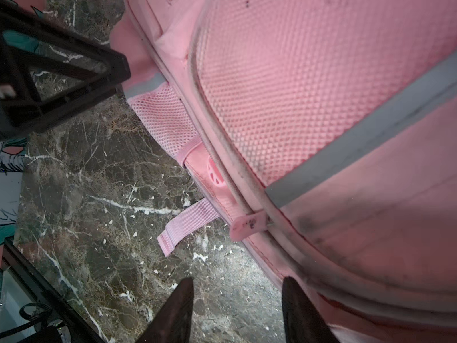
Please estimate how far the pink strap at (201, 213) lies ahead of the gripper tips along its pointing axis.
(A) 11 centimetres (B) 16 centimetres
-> (A)
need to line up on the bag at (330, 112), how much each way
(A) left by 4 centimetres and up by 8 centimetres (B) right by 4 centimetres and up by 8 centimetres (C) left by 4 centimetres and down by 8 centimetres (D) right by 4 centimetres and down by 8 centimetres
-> (B)
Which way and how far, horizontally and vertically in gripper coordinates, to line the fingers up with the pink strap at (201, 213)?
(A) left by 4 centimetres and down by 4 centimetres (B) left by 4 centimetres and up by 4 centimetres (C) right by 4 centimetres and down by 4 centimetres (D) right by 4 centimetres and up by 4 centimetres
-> (A)
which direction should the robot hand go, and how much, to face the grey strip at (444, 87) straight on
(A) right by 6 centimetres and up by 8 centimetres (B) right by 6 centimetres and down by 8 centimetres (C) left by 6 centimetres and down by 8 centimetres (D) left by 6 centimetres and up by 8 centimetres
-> (A)
